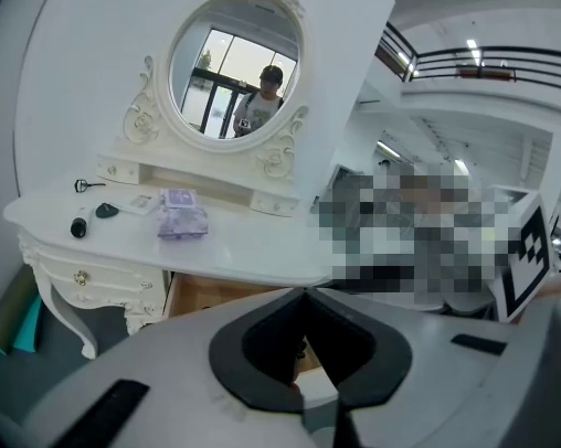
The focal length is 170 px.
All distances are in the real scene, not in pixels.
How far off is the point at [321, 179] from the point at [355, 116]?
3513 mm

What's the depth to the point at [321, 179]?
742 mm

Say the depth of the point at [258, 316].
77 mm

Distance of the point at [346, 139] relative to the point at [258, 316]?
4018 mm

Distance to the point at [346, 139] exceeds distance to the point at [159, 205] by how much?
2959 mm

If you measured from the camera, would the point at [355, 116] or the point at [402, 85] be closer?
The point at [402, 85]

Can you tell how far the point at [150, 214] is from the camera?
364 mm

